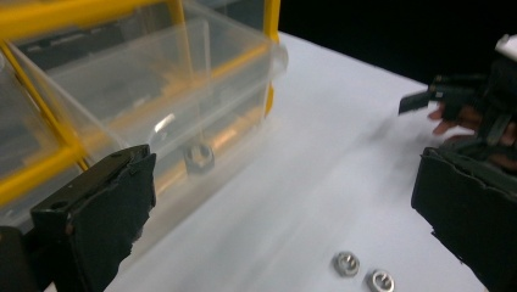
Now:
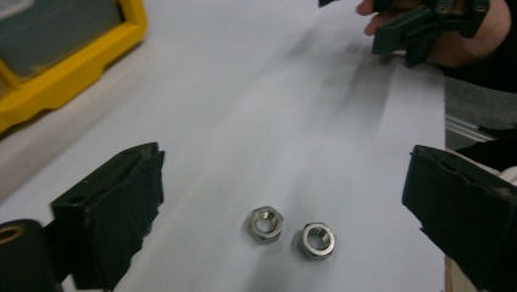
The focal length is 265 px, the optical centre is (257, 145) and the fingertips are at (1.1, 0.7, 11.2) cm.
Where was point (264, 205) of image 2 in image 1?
[347, 250]
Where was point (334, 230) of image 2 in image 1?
[394, 276]
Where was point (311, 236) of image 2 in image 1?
[378, 280]
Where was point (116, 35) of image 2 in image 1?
[255, 113]
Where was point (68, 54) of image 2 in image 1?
[227, 126]
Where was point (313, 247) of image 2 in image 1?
[379, 286]
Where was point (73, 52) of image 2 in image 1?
[230, 125]
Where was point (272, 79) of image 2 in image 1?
[355, 157]
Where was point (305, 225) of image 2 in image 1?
[374, 270]
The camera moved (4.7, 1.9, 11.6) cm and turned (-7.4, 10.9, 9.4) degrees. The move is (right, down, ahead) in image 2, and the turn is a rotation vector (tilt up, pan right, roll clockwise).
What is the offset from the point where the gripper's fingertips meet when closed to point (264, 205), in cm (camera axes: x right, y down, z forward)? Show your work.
Same point in image 1: (347, 250)
Lens distortion: small
Without the rotation = (347, 250) rotated by (7.4, -10.9, -9.4) degrees = (303, 198)
Disparity in x = 303 - 264 = 39 px
Pixels from centre = 303 - 257 = 46 px
Depth = (focal length · move right - pixels from centre · move ahead) / disparity = (265 · 4.7 - 46 · 11.6) / 39 = (1245.5 - 533.6) / 39 = 711.9 / 39 = 18.3 cm
Right of the camera = (x - centre x) · depth / focal length = (264 - 257) · 18.3 / 265 = 0.5 cm
Down from the camera = (y - centre y) · depth / focal length = (205 - 145) · 18.3 / 265 = 4.1 cm
Offset = (right, down, depth) - fingertips = (0.5, 4.1, 18.3) - (1.1, 0.7, 11.2) = (-0.6, 3.4, 7.1) cm
Between the fingers? no
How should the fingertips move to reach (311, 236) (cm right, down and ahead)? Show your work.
Same point in image 1: (378, 280)
Lens distortion: small, but the shift is too small to rely on once the turn is undone
Estimated depth ≈ 17.2 cm
Right of the camera = (x - centre x) · depth / focal length = (311 - 257) · 17.2 / 265 = 3.5 cm
Down from the camera = (y - centre y) · depth / focal length = (236 - 145) · 17.2 / 265 = 5.9 cm
Offset = (right, down, depth) - fingertips = (3.5, 5.9, 17.2) - (1.1, 0.7, 11.2) = (2.4, 5.2, 6.0) cm
Between the fingers? no
